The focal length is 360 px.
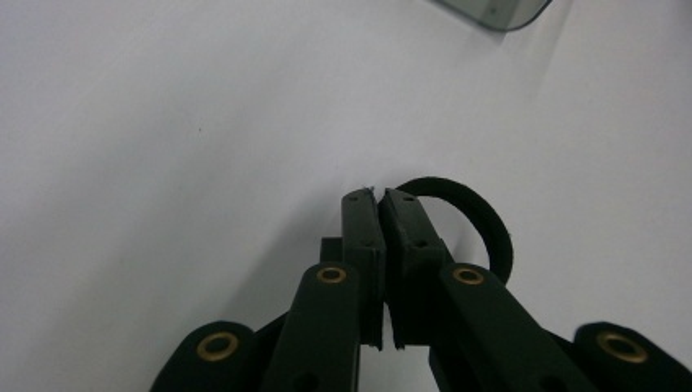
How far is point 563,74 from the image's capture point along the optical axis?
16.7 cm

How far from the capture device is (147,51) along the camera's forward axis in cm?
13.3

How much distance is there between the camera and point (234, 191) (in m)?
0.123

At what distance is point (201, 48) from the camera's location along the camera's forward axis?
138 mm

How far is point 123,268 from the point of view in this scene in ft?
0.358

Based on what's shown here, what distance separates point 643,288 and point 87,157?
21.0 cm

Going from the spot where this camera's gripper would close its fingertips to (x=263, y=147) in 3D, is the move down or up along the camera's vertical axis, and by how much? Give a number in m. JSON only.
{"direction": "up", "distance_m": 0.025}

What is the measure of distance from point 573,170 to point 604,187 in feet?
0.050

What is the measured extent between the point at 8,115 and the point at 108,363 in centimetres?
8.9

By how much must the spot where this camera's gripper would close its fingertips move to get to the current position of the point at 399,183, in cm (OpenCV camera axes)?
(1.0, -1.2, 2.0)

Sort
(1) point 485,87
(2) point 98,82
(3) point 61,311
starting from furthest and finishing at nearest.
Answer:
(1) point 485,87 > (2) point 98,82 > (3) point 61,311

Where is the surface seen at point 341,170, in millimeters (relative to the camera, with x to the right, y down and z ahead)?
(-2, -9, 132)

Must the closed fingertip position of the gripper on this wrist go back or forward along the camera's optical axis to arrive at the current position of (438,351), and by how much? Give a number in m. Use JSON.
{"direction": "back", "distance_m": 0.039}

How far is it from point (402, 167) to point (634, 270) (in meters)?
0.101

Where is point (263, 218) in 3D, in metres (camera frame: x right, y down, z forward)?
(-0.028, 0.007, 0.121)

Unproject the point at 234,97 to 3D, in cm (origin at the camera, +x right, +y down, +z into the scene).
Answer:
(-4.2, -3.7, 13.4)

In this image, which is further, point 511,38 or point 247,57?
point 511,38

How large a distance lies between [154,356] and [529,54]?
0.636 ft

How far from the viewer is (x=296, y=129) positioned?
0.134 metres

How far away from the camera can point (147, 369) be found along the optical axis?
102 millimetres

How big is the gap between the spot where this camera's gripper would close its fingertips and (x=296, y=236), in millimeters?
29

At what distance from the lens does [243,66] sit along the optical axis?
0.139 meters

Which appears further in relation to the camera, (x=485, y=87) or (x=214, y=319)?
(x=485, y=87)

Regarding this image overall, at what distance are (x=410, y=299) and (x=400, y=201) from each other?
0.093ft

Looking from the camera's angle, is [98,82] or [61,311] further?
[98,82]

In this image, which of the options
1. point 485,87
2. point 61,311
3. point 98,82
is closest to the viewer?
point 61,311

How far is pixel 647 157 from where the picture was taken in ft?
0.523
